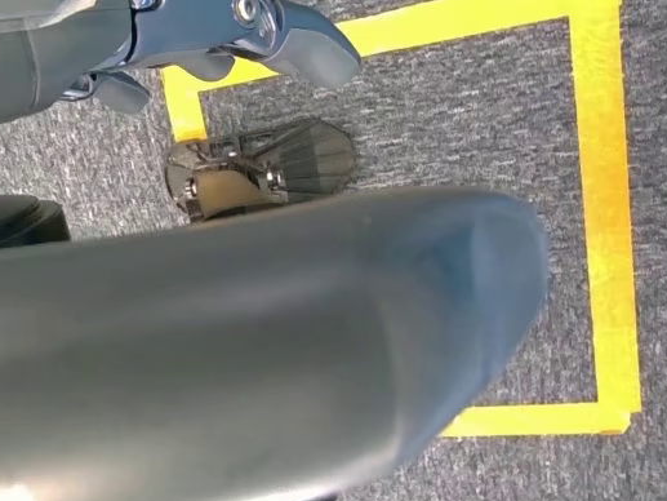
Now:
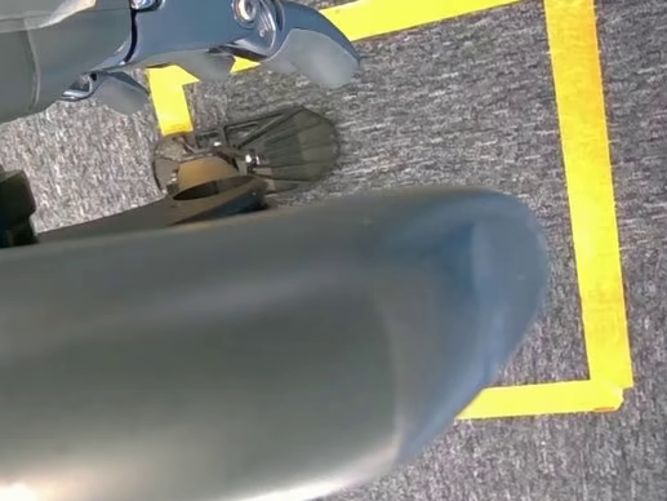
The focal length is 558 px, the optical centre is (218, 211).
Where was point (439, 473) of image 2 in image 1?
[441, 488]
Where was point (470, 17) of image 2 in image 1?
[493, 35]
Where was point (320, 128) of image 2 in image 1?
[336, 141]
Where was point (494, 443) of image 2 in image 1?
[498, 461]
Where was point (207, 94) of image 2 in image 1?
[222, 103]
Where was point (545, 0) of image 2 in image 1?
[570, 21]
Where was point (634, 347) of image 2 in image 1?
[643, 372]
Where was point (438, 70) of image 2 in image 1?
[458, 87]
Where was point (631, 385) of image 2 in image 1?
[639, 409]
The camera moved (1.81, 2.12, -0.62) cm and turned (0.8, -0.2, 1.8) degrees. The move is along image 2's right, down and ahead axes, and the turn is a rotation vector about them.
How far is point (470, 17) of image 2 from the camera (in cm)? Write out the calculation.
Same point in image 1: (493, 35)
Lens distortion: small
With the camera's turn undone = (493, 35) rotated by (-0.8, 0.2, -1.8) degrees = (489, 35)
Disparity in x = 489 - 470 = 19 px
Pixels from centre = 489 - 218 = 271 px
Depth = (focal length * move right - pixels from centre * move ahead) / disparity = (558 * 1.81 - 271 * (-0.62)) / 19 = (1009.98 - (-168.02)) / 19 = 1178 / 19 = 62.0 cm
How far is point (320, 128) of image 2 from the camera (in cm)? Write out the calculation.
Same point in image 1: (336, 141)
Lens distortion: small
With the camera's turn undone = (336, 141) rotated by (-0.8, 0.2, -1.8) degrees = (336, 145)
Disparity in y = 145 - 128 = 17 px
Pixels from centre = 145 - 211 = -66 px
Depth = (focal length * move down - pixels from centre * move ahead) / disparity = (558 * 2.12 - (-66) * (-0.62)) / 17 = (1182.96 - 40.92) / 17 = 1142.04 / 17 = 67.2 cm
